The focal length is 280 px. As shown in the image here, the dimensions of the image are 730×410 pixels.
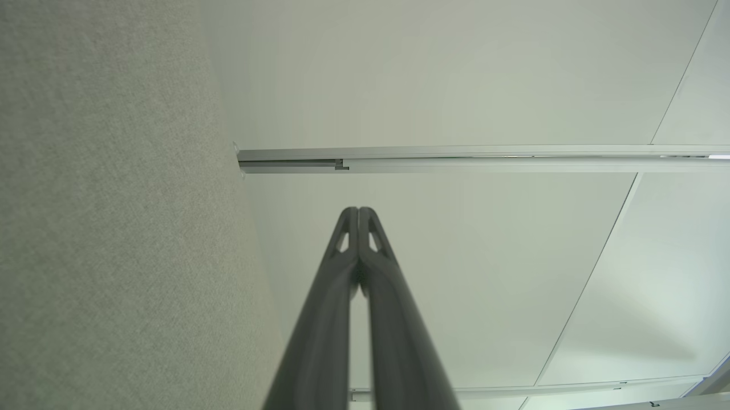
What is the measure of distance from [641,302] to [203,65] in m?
1.292

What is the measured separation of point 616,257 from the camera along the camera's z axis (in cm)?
77.2

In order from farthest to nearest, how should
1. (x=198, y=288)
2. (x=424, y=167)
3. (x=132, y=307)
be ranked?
(x=424, y=167), (x=198, y=288), (x=132, y=307)

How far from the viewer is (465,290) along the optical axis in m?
0.832

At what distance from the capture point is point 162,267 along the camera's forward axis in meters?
0.209

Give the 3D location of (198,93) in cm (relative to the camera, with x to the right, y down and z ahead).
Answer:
(-16.3, -10.2, 26.9)

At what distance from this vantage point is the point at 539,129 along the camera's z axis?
0.635 meters

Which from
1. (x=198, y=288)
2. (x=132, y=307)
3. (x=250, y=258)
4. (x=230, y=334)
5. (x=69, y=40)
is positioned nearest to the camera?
(x=69, y=40)

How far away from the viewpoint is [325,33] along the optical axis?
54.8 centimetres

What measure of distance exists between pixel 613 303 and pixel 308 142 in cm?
105.9

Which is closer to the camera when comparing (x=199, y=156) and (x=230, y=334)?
(x=199, y=156)

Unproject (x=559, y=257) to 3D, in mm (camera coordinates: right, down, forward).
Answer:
(564, 174, 780)

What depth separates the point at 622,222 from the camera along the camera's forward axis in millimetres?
725

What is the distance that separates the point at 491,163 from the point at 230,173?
1.854ft

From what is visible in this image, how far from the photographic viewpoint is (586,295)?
2.733ft

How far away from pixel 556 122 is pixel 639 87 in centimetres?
19.0

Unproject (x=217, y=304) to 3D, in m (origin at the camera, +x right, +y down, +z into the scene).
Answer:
(-0.151, 0.113, 0.285)

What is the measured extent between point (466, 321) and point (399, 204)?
484 mm

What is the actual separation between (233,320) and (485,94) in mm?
625

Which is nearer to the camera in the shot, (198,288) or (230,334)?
(198,288)

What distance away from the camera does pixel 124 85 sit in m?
0.179

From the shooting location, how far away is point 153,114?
20.6 centimetres
